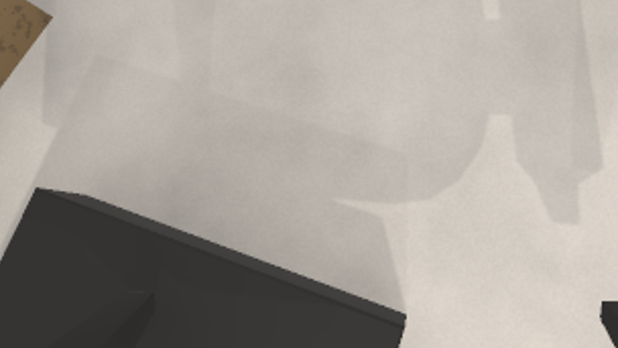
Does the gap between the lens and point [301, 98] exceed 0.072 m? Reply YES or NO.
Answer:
YES
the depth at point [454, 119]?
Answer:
Roughly 0.152 m.
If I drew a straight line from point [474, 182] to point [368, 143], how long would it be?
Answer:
Estimated: 0.033 m.
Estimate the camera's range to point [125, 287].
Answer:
The camera is 0.140 m from point [125, 287].
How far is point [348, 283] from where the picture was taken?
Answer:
It's 0.152 m away.
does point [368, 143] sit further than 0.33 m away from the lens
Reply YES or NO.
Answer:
NO
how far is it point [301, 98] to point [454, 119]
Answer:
About 0.047 m, straight-line.
